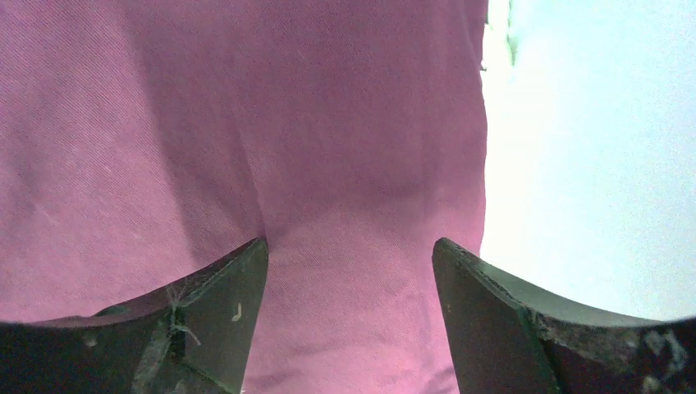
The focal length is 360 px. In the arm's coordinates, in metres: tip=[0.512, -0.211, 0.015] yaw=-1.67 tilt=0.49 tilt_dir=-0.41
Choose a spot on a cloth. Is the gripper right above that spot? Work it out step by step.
Cloth: at (218, 122)
Going straight down, the gripper lands at: (344, 227)
Error right in the image ≈ -0.048 m
Error up in the image ≈ 0.048 m
Image right, in the arm's axes = (cos(yaw), sin(yaw)) = (cos(-1.67), sin(-1.67)) = (-0.099, -0.995)
Image up, in the arm's axes = (-sin(yaw), cos(yaw)) = (0.995, -0.099)
Move = error right × image right + error up × image up = -0.048 × (-0.099, -0.995) + 0.048 × (0.995, -0.099) = (0.053, 0.043) m
New position = tip + move = (0.512, -0.211) + (0.053, 0.043) = (0.565, -0.168) m
Distance to move = √(0.053² + 0.043²) = 0.068 m
Lined up (within 0.02 m)? 0.068 ≥ 0.02, so no
